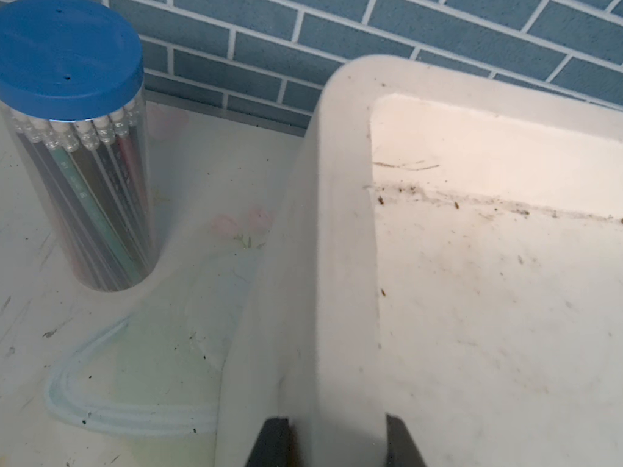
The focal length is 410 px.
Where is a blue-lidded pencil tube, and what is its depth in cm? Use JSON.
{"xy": [58, 49], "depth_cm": 19.1}
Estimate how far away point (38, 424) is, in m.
0.274
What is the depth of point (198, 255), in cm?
36.8
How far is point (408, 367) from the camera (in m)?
0.114
